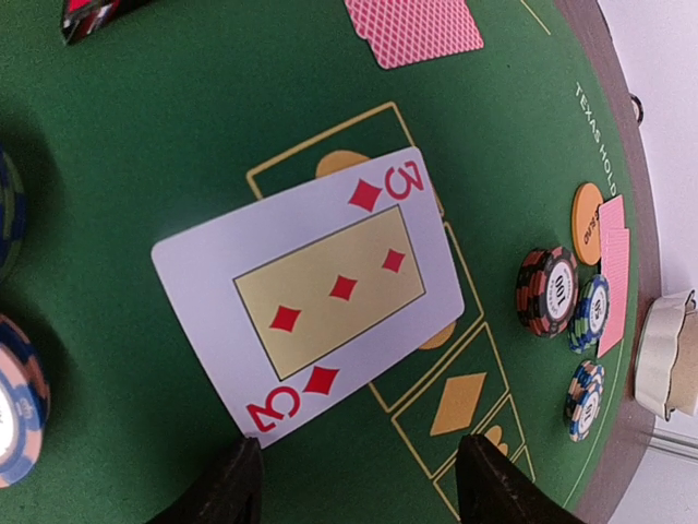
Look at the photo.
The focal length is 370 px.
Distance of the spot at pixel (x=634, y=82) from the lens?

27.6 centimeters

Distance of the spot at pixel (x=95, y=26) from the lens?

6.3 centimeters

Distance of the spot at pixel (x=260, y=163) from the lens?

9.2 centimeters

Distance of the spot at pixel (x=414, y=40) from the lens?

11.7 centimeters

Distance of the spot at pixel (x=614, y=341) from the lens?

23.1 centimeters

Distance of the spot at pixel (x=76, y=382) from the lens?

6.9 centimeters

